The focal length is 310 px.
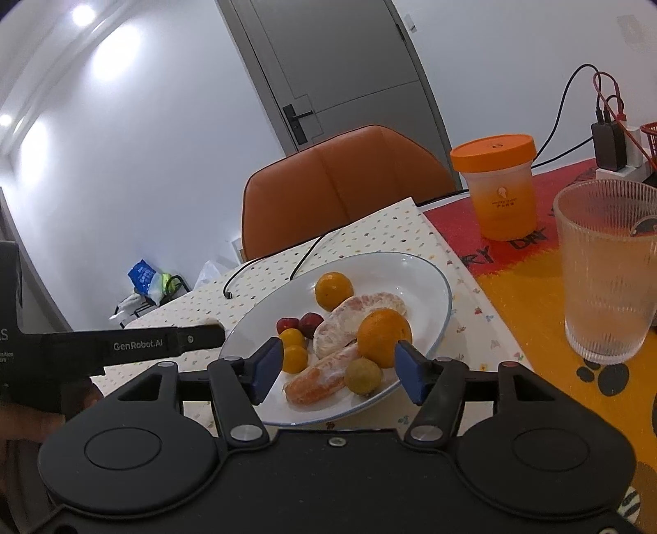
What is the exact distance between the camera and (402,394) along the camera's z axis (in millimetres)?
198

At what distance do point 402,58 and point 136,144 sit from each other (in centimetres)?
167.5

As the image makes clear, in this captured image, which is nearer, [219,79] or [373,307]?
[373,307]

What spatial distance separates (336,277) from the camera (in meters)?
0.300

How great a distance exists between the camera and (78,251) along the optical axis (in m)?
1.819

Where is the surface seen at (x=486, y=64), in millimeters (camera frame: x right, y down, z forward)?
(528, -733, 804)

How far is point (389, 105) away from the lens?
1480 mm

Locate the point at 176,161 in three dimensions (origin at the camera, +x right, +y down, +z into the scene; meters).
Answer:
(-0.970, -0.665, 1.590)

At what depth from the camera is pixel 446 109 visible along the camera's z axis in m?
1.378

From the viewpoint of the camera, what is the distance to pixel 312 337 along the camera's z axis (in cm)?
27.5

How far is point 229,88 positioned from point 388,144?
4.217 ft

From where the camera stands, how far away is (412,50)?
132.4 centimetres

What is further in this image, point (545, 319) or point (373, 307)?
point (373, 307)

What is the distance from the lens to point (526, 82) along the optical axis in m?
0.658

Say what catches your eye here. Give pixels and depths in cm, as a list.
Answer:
- plate (415, 269): 27.3 cm

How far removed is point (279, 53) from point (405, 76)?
0.698 meters

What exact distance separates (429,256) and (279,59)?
62.18 inches

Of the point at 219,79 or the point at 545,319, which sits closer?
the point at 545,319
